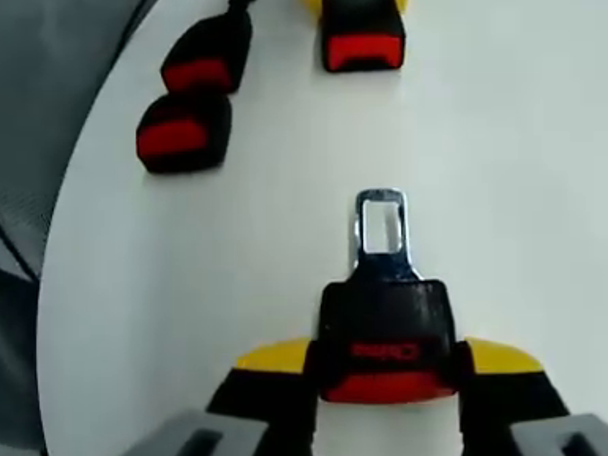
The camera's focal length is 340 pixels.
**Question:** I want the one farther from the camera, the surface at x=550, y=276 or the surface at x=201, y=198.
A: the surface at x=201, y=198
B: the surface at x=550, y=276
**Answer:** A

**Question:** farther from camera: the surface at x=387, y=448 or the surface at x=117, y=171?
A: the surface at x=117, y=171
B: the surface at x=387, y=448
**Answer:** A

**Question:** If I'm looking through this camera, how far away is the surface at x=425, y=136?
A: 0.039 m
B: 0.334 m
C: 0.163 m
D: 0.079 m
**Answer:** C

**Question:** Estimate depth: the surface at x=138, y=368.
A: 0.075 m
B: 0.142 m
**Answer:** B

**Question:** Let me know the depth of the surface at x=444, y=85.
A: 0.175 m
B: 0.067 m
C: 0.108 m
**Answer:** A

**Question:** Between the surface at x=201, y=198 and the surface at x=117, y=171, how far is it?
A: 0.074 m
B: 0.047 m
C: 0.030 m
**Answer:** A

